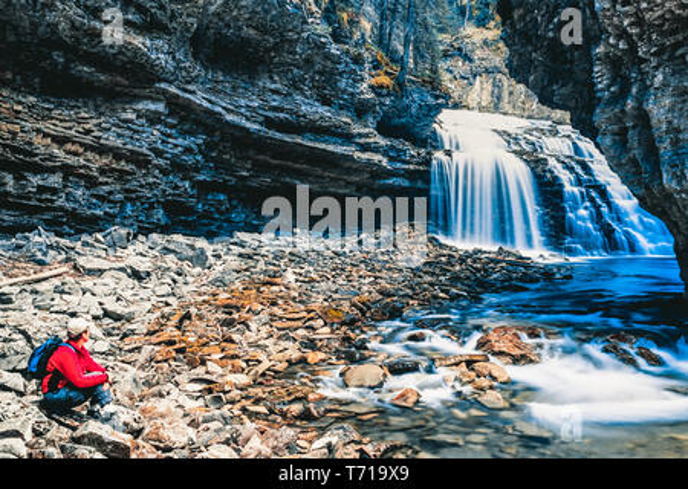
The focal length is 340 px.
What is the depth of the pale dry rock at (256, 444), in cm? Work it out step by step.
Opposite edges: (240, 453), (272, 453)
Real size ≈ 34.6 cm
Size in pixels = 272 − 240 = 32 px
Depth = focal length × real size ÷ size in pixels = 340 × 34.6 ÷ 32 = 367.6 cm
